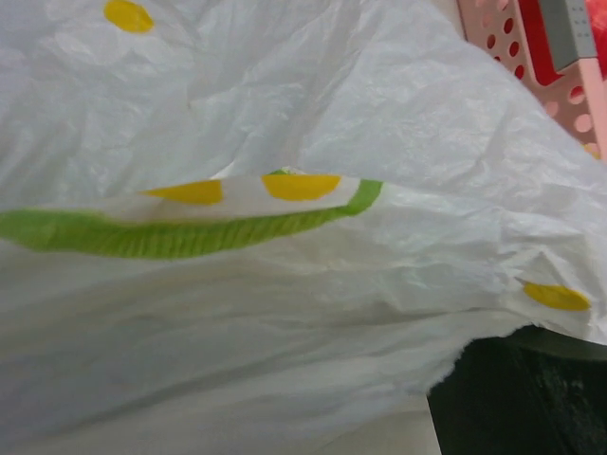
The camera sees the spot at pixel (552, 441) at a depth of 6.0 cm.
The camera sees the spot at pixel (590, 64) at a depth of 17.2 cm.
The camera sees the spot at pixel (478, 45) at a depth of 25.0 cm.
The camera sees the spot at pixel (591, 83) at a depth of 17.3 cm.
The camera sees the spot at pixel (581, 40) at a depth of 17.2 cm.
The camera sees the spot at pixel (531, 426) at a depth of 6.4 cm.
